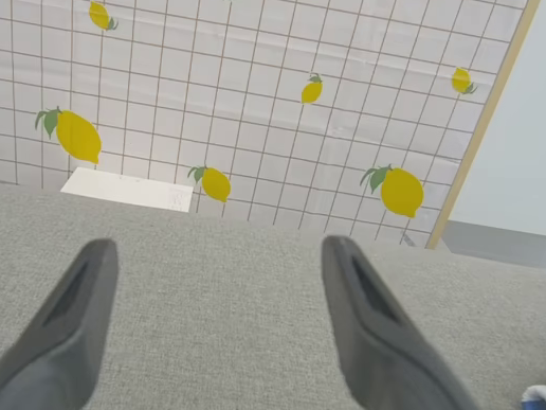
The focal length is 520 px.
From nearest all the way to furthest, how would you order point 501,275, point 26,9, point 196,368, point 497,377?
1. point 196,368
2. point 497,377
3. point 501,275
4. point 26,9

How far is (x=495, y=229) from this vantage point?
4.044ft

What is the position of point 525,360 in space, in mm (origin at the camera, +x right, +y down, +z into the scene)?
(156, 97, 345)

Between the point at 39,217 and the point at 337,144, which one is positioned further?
the point at 337,144

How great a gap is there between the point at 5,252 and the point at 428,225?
0.825 metres

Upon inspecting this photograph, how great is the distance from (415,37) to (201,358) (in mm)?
717

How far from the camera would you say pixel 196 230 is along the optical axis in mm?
410

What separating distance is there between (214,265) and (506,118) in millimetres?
918

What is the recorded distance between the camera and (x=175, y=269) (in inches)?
13.66

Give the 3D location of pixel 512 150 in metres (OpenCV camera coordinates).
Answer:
(0.483, -0.111, 1.143)

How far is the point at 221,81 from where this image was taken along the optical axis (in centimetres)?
86.1

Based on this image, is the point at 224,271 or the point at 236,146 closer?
the point at 224,271

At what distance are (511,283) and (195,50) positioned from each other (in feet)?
1.938

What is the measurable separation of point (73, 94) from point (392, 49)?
20.77 inches

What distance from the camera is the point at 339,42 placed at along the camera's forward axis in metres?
0.848

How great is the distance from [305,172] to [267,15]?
27.6 centimetres

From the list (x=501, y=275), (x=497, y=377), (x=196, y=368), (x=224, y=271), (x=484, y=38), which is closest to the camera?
(x=196, y=368)

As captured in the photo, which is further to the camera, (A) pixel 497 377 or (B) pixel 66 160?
(B) pixel 66 160

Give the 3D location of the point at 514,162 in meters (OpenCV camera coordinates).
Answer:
(0.493, -0.088, 1.155)

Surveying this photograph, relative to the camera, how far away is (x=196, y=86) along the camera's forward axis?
0.862 m

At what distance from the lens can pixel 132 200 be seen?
86.5 centimetres

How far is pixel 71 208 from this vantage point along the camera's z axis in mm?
400

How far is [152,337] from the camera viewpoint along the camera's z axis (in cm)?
28.4
